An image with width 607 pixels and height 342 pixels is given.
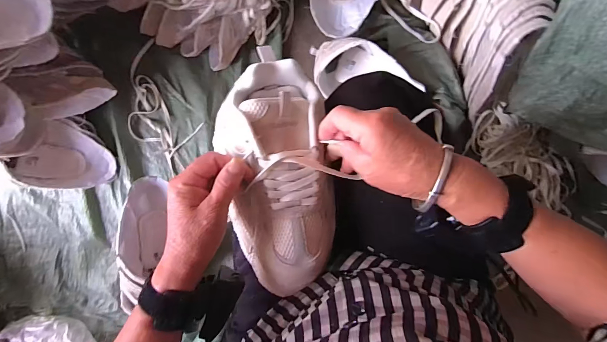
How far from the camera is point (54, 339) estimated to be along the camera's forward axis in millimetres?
741

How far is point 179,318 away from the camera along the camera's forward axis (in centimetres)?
29.3

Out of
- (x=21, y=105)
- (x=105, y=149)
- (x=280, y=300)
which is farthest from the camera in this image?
(x=105, y=149)

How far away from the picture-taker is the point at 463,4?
63.8cm

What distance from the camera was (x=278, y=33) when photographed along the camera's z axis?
0.742 metres

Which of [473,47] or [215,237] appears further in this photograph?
[473,47]

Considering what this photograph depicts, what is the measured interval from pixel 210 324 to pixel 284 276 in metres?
0.090

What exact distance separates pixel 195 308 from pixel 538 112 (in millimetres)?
573

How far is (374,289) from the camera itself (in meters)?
0.306

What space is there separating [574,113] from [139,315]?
0.655m

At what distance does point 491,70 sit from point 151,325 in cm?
69.2

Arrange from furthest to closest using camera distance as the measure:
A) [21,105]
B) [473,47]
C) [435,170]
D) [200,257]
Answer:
[473,47] > [21,105] > [200,257] > [435,170]

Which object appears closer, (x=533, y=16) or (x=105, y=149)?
(x=533, y=16)

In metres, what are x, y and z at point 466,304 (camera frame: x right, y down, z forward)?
(0.171, 0.139, 0.336)

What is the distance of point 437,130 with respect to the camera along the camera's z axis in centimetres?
39.5

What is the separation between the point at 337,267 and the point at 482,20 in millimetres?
575

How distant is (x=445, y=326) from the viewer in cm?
24.9

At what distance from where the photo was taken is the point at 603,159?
0.681 m

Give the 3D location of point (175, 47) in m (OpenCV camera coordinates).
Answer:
(-0.304, -0.291, 0.757)

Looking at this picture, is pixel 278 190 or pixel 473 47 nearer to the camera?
pixel 278 190

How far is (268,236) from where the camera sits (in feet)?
1.144

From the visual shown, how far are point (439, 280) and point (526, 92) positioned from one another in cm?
40.4

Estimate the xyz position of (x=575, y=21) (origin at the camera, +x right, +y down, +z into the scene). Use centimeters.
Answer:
(41.1, -22.5, 48.3)
